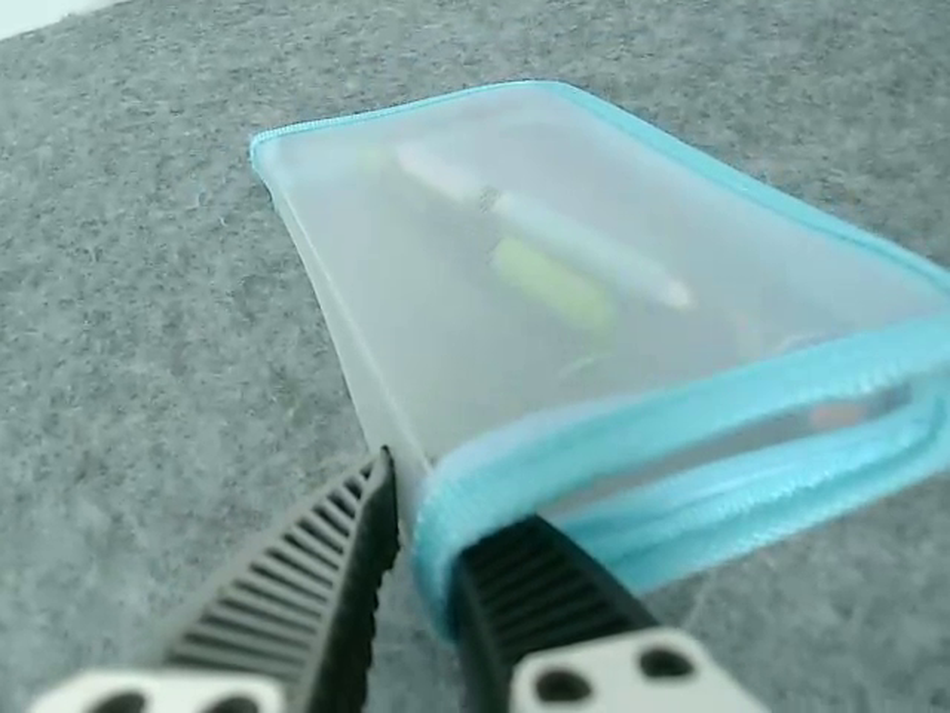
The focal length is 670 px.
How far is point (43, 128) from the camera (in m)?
0.275
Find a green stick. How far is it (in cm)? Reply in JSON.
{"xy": [552, 287], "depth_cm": 20.5}
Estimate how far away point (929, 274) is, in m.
0.204
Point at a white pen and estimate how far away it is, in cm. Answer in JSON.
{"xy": [557, 236], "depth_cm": 22.6}
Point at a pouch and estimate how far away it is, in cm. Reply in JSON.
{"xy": [447, 297], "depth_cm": 20.4}
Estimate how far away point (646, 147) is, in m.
0.251
